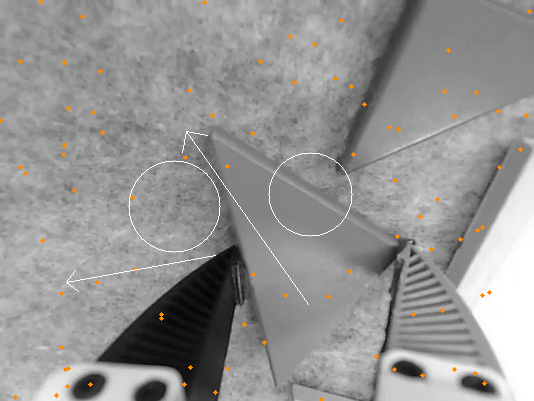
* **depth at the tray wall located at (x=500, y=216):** 10.3 centimetres
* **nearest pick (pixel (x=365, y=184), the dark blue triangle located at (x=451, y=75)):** The dark blue triangle located at (x=451, y=75)
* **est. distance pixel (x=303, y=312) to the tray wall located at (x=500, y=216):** 6.5 centimetres
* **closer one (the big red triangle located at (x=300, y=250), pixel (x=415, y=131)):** Pixel (x=415, y=131)
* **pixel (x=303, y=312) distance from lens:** 12.4 centimetres
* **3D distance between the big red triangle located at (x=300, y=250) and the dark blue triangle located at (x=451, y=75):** 6.0 centimetres
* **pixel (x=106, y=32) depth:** 9.0 centimetres
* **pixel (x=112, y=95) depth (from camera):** 9.8 centimetres
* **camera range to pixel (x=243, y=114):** 10.0 centimetres
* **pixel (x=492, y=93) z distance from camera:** 8.6 centimetres
